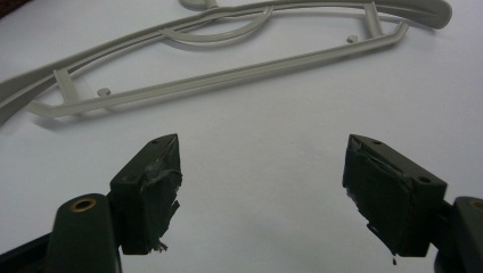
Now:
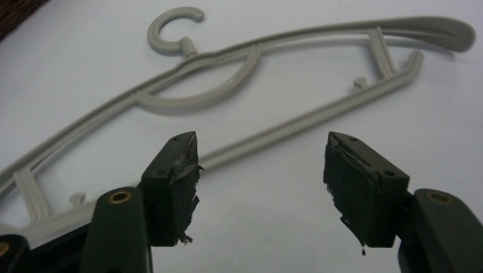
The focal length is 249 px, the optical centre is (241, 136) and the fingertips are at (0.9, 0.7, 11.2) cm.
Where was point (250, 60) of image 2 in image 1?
[262, 14]
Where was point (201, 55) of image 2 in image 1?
[221, 8]
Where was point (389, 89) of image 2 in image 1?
[375, 46]
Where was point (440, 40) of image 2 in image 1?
[423, 17]
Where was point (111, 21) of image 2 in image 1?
out of view
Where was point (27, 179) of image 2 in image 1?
[65, 76]
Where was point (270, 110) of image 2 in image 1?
[273, 54]
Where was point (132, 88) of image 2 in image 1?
[161, 24]
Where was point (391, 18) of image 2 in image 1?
out of view
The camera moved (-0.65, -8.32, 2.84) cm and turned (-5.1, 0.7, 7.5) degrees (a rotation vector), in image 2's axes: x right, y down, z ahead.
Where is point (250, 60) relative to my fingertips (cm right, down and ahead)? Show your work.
Same point in image 1: (262, 14)
Lens distortion: small
With the camera's turn undone = (262, 14) rotated by (5.1, -0.7, -7.5) degrees = (242, -16)
Parallax in y = -16 − 60 = -76 px
Pixels from centre = -16 − 136 = -152 px
Depth = (focal length × move down − pixels from centre × move ahead) ÷ parallax = (249 × (-8.32) − (-152) × 2.84) ÷ (-76) = (-2071.68 − (-431.68)) ÷ (-76) = -1640 ÷ (-76) = 21.6 cm
Right of the camera = (x − centre x) × depth ÷ focal length = (250 − 241) × 21.6 ÷ 249 = 0.8 cm
Down from the camera = (y − centre y) × depth ÷ focal length = (60 − 136) × 21.6 ÷ 249 = -6.6 cm
From the fingertips = (right, down, depth) − fingertips = (0.8, -6.6, 21.6) − (0.9, 0.7, 11.2) = (-0.1, -7.3, 10.4) cm
Between the fingers? no
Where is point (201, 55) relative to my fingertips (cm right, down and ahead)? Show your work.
Same point in image 1: (221, 8)
Lens distortion: small
With the camera's turn undone = (221, 8) rotated by (5.1, -0.7, -7.5) degrees = (198, -17)
Parallax in y = -17 − 55 = -72 px
Pixels from centre = -17 − 136 = -153 px
Depth = (focal length × move down − pixels from centre × move ahead) ÷ parallax = (249 × (-8.32) − (-153) × 2.84) ÷ (-72) = (-2071.68 − (-434.52)) ÷ (-72) = -1637.16 ÷ (-72) = 22.7 cm
Right of the camera = (x − centre x) × depth ÷ focal length = (201 − 241) × 22.7 ÷ 249 = -3.6 cm
Down from the camera = (y − centre y) × depth ÷ focal length = (55 − 136) × 22.7 ÷ 249 = -7.4 cm
From the fingertips = (right, down, depth) − fingertips = (-3.6, -7.4, 22.7) − (0.9, 0.7, 11.2) = (-4.5, -8.1, 11.5) cm
Between the fingers? no
